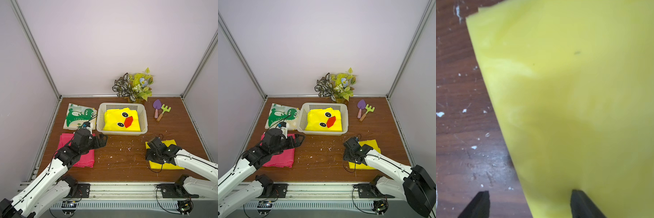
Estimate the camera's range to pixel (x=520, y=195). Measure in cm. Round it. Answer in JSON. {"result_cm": 12}
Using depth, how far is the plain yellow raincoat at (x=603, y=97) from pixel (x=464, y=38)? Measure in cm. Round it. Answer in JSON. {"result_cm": 10}
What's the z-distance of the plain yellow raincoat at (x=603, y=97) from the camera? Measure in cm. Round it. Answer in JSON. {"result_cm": 9}
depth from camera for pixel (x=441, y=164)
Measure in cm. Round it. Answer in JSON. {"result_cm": 12}
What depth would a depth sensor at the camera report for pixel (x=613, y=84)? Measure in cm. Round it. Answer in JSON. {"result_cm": 9}
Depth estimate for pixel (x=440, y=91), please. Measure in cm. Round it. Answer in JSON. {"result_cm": 11}
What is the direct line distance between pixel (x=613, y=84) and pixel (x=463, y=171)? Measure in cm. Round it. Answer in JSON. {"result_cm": 13}
